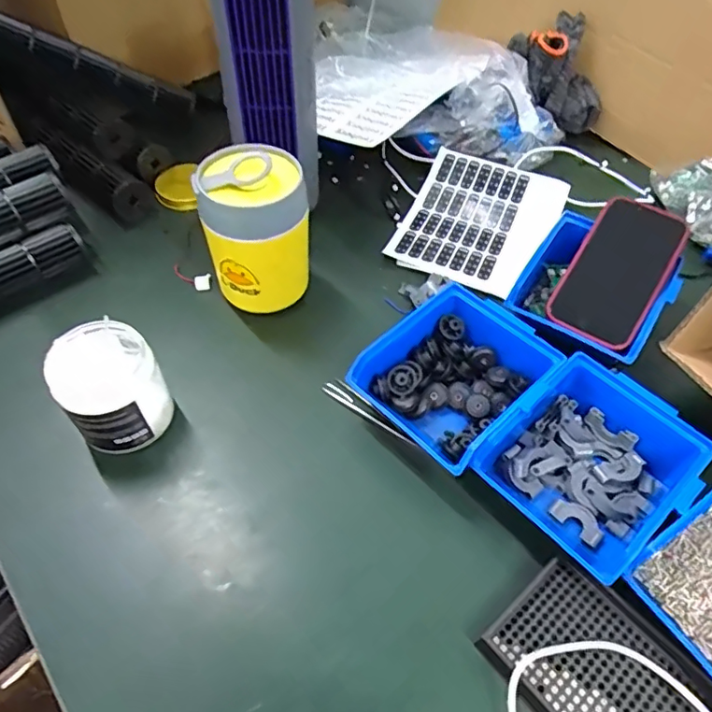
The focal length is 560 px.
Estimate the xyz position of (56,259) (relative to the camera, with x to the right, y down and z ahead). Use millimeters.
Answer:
(-304, -98, 565)

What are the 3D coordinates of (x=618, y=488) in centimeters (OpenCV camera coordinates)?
(19.9, 10.1, 42.2)

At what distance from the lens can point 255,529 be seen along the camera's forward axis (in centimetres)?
41.7

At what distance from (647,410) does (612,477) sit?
5.7 centimetres

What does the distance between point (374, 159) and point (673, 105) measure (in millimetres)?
401

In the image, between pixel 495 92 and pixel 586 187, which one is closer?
pixel 495 92

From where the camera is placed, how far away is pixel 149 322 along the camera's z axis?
537mm

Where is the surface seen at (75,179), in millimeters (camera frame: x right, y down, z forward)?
(-332, -208, 657)

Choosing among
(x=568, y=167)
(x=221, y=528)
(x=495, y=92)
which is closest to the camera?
(x=221, y=528)

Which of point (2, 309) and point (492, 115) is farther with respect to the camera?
point (492, 115)

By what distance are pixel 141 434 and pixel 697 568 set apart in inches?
16.42

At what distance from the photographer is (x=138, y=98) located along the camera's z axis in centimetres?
75.0

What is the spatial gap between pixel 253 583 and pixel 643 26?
78.5 cm

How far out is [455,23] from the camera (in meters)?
0.846

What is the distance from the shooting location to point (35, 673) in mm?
556

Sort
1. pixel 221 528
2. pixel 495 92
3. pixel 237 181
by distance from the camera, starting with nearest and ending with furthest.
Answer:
pixel 221 528 < pixel 237 181 < pixel 495 92

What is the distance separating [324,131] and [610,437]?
42.5 centimetres

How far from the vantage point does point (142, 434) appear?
0.439 metres

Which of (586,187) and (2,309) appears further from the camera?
(586,187)

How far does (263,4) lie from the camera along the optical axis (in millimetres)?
468

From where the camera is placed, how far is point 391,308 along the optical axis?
0.579 metres

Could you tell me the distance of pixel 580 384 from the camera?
1.478ft

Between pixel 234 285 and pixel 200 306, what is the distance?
0.068 metres
